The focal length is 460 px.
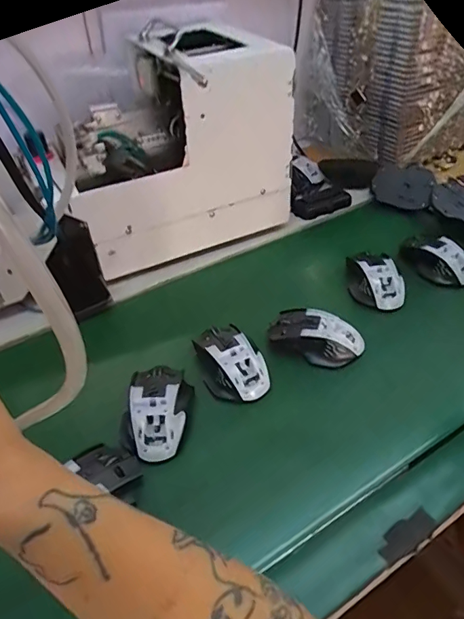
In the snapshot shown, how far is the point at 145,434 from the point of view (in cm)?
48.9

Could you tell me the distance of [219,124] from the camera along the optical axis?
2.063 feet

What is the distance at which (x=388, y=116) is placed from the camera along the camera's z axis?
2.848 ft

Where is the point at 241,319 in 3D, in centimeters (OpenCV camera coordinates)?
(1.8, 1.8, 84.8)

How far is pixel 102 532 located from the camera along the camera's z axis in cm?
22.0

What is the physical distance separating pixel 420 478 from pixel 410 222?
0.58 metres

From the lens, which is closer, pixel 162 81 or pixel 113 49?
pixel 162 81

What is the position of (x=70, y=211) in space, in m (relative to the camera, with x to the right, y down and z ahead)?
(-0.213, -0.129, 0.608)

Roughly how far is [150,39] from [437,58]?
489 mm

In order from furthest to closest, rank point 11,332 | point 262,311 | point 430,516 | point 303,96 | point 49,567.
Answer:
1. point 303,96
2. point 262,311
3. point 11,332
4. point 430,516
5. point 49,567

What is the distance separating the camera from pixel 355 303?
67.1 cm

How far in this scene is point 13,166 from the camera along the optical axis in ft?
1.33

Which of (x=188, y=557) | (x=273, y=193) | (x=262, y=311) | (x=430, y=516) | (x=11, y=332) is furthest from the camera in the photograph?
(x=262, y=311)

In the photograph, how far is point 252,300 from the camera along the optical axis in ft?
2.75

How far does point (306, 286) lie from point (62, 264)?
46.0cm

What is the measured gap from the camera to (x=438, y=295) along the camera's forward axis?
2.203 ft

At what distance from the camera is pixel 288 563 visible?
0.40 metres

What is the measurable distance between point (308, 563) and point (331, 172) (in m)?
0.72

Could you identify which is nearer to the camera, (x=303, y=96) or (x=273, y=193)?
(x=273, y=193)

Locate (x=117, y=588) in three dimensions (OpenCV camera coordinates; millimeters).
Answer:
(-55, 134, 223)

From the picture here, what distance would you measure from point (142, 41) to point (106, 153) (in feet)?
0.63

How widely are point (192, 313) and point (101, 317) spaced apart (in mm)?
162
